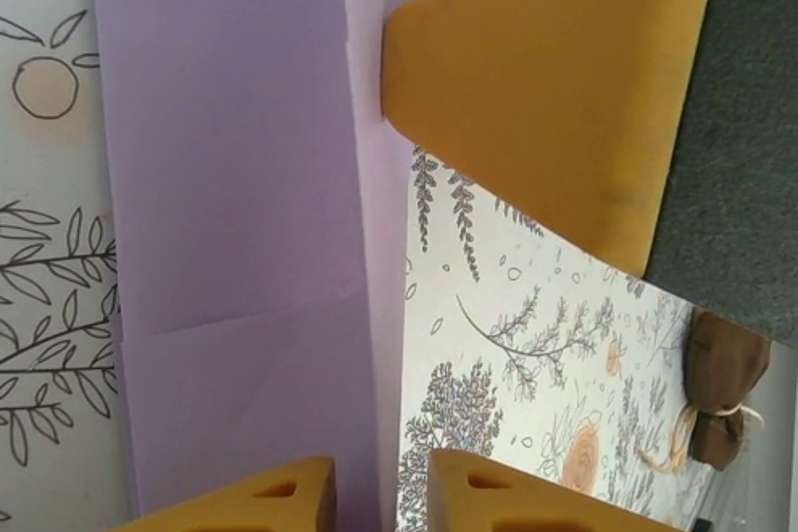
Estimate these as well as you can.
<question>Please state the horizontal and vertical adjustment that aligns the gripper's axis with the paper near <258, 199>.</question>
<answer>To face the paper near <258, 199> head-on, the hand should translate 1.7 cm to the left and 4.0 cm up.</answer>
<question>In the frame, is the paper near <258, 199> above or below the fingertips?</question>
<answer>In the frame, the paper near <258, 199> is above the fingertips.</answer>
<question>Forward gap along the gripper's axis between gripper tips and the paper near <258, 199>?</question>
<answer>Ignoring sideways offset, the paper near <258, 199> is ahead of the fingertips along the gripper's pointing direction by 1.3 cm.</answer>
